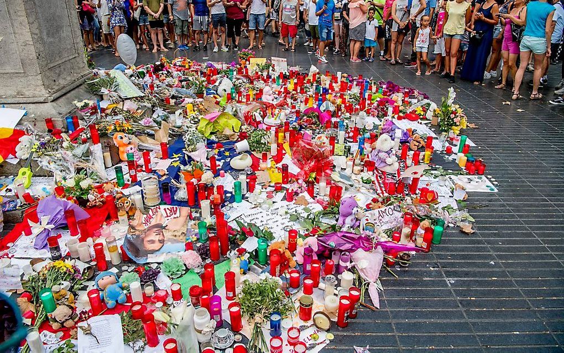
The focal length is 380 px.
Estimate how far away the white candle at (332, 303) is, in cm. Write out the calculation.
Endpoints: (332, 295), (332, 312)
Actual size ~ 12.2 cm
Size in pixels = 312 - 295 = 17 px
Distance = focal length * actual size / size in pixels = 380 * 12.2 / 17 = 272.7 cm
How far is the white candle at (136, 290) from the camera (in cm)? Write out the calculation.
Endpoints: (134, 281), (138, 302)
Actual size ~ 14.8 cm
Size in pixels = sqrt((138 - 134)**2 + (302 - 281)**2) = 21 px
Distance = focal length * actual size / size in pixels = 380 * 14.8 / 21 = 267.8 cm
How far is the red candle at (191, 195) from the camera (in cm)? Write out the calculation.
Endpoints: (190, 180), (193, 206)
Actual size ~ 26.5 cm
Size in pixels = sqrt((193 - 190)**2 + (206 - 180)**2) = 26 px
Distance = focal length * actual size / size in pixels = 380 * 26.5 / 26 = 387.3 cm
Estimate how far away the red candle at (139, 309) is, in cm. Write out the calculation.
Endpoints: (138, 302), (138, 319)
Actual size ~ 11.7 cm
Size in pixels = 319 - 302 = 17 px
Distance = focal length * actual size / size in pixels = 380 * 11.7 / 17 = 261.5 cm
